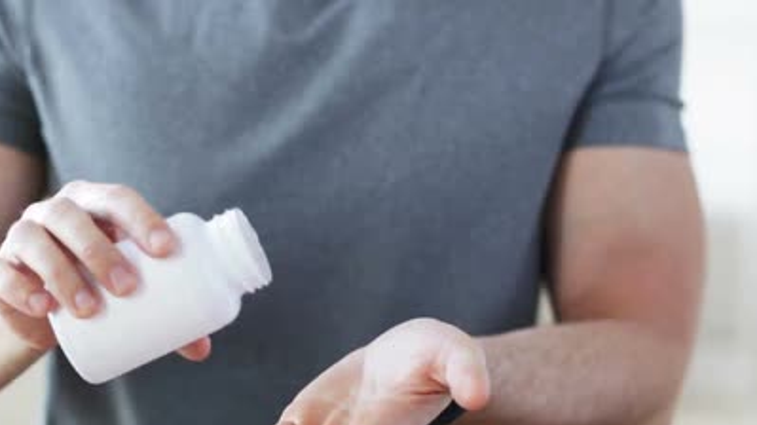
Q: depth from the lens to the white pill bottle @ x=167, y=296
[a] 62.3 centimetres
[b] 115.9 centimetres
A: b
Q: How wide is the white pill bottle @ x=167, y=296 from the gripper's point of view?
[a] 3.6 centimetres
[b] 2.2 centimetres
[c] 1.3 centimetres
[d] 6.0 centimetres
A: d
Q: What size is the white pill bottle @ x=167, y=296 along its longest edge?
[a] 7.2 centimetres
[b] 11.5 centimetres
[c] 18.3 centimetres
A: b
